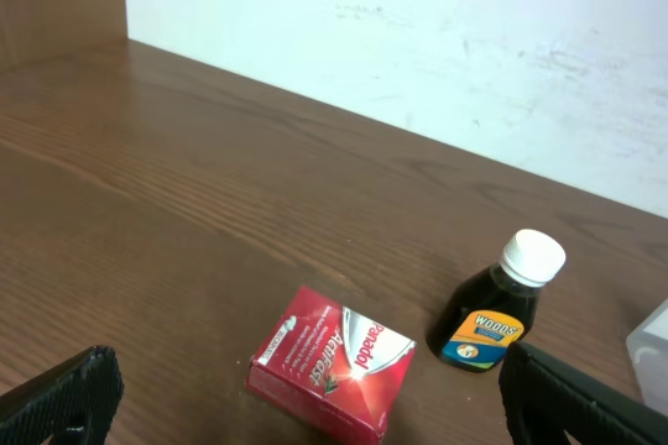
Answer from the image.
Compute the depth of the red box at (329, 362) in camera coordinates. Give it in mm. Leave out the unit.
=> 240
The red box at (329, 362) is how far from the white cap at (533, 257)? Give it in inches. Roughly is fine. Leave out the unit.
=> 5
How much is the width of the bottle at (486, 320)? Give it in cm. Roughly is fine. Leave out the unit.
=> 5
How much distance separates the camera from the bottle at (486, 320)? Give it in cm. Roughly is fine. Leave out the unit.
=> 26
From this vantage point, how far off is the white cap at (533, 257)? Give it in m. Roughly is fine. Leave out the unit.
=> 0.23
